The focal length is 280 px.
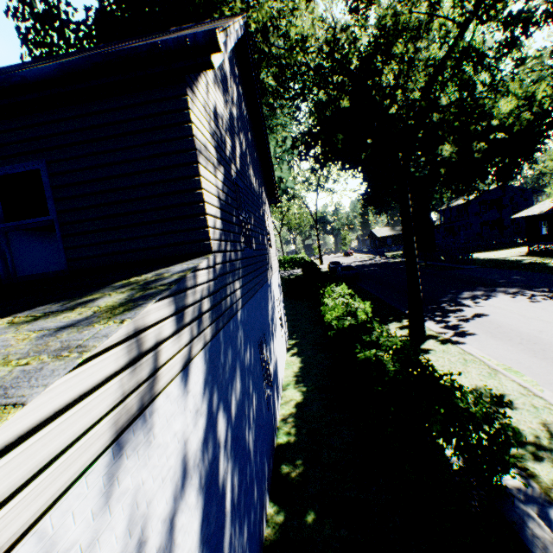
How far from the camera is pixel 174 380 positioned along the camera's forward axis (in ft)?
7.32

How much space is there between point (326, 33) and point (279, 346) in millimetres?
10489

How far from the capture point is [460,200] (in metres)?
50.2

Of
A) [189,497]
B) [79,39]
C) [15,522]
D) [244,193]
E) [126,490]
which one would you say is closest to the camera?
[15,522]

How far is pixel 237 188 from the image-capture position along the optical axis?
21.7 ft

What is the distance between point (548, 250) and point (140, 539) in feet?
149

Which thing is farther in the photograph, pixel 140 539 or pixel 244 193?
pixel 244 193

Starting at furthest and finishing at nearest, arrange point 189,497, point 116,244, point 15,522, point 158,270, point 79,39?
point 79,39 > point 116,244 > point 158,270 > point 189,497 > point 15,522

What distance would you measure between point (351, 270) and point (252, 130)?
23038 millimetres

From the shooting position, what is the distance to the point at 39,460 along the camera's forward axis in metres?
1.11

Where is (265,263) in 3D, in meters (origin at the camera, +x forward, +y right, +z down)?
(9.00, -0.35, -0.44)

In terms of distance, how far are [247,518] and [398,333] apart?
33.9 feet

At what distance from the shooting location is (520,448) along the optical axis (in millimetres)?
5211

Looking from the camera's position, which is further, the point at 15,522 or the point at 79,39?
the point at 79,39

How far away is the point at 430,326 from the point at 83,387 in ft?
46.5

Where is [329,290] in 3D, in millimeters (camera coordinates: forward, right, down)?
(12289, 2362, 634)

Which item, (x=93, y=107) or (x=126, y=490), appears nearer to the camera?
(x=126, y=490)

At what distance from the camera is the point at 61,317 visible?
6.73ft

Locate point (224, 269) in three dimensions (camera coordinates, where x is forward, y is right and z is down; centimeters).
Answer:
(410, -77, -11)

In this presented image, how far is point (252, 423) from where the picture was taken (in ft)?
15.0

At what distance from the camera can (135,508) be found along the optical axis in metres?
1.60

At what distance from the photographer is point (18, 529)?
1001mm

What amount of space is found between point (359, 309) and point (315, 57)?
9.39m
